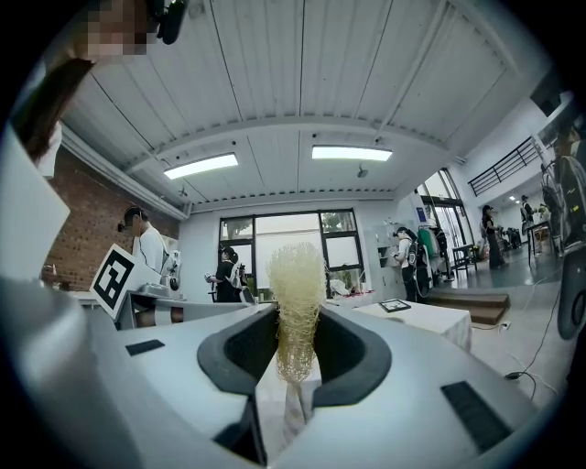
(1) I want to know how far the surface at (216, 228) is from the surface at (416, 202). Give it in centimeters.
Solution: 552.7 cm
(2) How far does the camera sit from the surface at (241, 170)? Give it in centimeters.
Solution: 230.8 cm
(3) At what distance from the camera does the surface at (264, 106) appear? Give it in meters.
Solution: 1.279 m
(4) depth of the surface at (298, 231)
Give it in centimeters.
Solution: 335.8 cm
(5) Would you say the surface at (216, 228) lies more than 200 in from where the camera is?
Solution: no
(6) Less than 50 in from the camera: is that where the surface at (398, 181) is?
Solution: no
